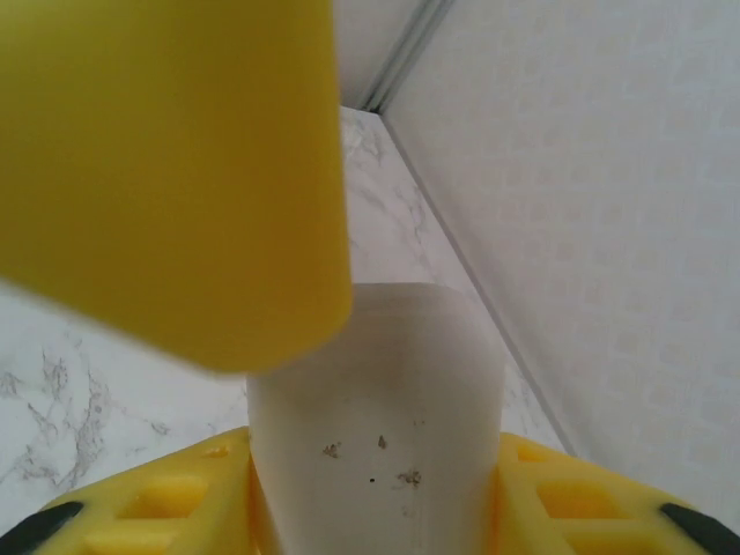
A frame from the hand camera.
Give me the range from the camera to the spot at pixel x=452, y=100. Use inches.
approximately 27.8 in
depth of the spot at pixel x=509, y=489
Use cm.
approximately 6.8 cm
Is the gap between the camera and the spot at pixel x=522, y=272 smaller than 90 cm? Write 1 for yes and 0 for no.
1
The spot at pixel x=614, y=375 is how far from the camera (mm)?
approximately 527 mm
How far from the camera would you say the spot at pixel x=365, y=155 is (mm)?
approximately 698 mm
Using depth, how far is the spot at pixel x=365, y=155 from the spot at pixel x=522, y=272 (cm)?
approximately 29.0 cm
